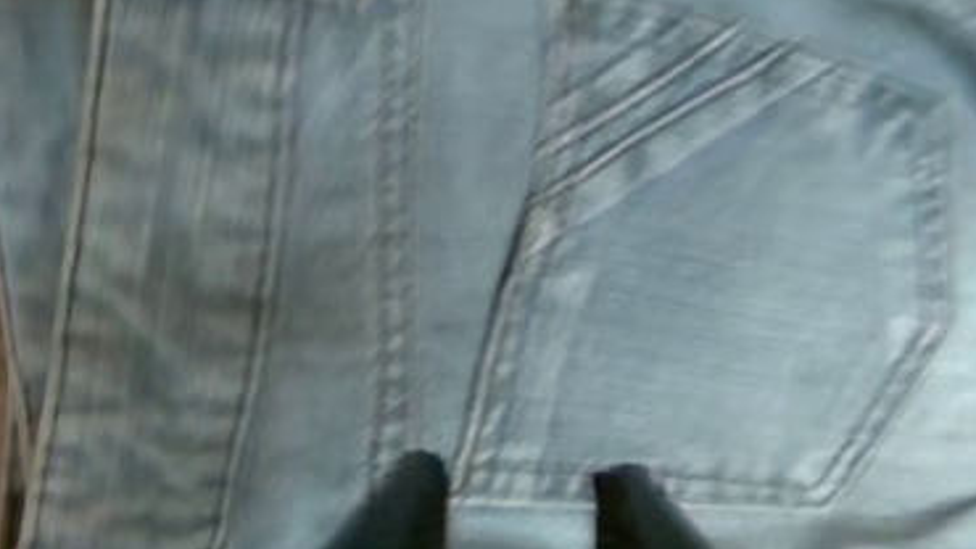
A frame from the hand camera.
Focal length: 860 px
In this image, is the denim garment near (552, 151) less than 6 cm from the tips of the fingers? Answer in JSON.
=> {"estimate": false}
